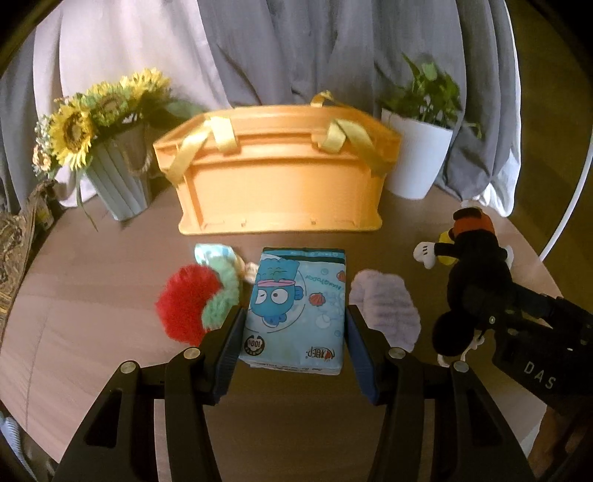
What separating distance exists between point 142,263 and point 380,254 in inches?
12.92

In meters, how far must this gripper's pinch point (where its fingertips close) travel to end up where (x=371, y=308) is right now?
0.089

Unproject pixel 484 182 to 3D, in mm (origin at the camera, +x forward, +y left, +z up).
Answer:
(355, -421, 153)

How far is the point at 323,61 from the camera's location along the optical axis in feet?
1.099

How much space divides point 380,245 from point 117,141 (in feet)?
1.397

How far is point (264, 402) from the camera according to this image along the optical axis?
0.161 meters

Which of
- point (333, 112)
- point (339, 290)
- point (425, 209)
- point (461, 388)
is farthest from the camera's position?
point (425, 209)

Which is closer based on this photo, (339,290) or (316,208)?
(339,290)

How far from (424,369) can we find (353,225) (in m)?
0.252

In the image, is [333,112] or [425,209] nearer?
[333,112]

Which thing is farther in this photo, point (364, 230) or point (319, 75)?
point (319, 75)

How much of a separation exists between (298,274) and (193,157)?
0.182 meters

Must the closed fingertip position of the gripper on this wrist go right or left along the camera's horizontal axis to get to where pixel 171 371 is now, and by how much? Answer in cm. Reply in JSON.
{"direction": "left", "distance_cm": 4.1}

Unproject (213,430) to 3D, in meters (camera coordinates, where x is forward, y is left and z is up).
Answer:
(0.139, 0.068, -0.150)

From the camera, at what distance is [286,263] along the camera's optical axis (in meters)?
0.128

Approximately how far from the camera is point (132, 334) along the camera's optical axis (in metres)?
0.196

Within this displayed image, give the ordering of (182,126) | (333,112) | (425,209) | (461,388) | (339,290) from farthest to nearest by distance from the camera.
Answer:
(425,209), (333,112), (182,126), (339,290), (461,388)

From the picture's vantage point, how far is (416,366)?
0.064 m

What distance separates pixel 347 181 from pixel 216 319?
0.209 m

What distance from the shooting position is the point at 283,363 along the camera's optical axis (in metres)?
0.096

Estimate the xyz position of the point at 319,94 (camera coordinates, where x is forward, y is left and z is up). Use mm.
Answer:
(319, -44, 267)

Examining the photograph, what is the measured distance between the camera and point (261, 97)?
38.6cm

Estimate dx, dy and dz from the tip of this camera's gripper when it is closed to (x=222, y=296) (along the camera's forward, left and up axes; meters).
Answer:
(0.050, 0.059, -0.002)

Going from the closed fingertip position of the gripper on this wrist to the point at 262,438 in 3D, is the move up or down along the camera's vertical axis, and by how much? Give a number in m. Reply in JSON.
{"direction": "down", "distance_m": 0.116}

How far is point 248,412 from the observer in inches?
6.06

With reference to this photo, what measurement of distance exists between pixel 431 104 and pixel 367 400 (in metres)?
0.428

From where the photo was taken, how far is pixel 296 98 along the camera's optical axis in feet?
1.317
